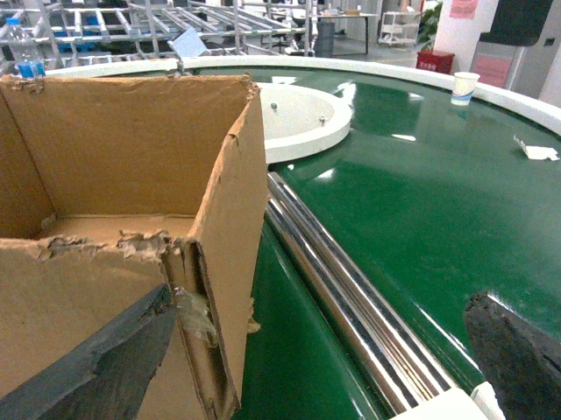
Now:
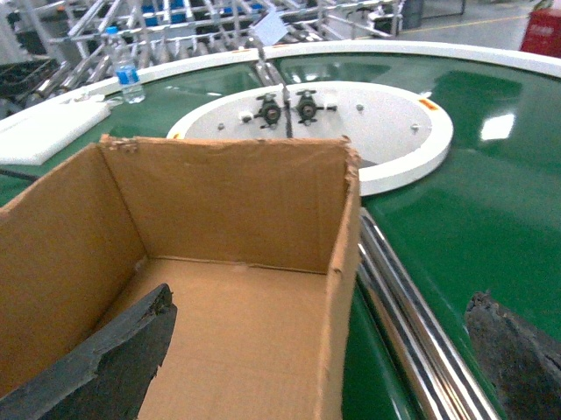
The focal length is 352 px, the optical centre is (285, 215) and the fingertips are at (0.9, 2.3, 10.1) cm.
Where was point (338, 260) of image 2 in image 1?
[234, 129]
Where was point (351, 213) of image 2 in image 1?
[250, 111]
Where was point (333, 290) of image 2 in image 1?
[226, 152]
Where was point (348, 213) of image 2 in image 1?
[246, 110]
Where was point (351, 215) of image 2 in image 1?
[249, 112]
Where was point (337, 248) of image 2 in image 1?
[234, 125]
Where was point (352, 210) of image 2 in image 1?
[251, 110]
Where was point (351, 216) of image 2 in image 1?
[250, 113]
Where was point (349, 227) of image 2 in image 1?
[246, 117]
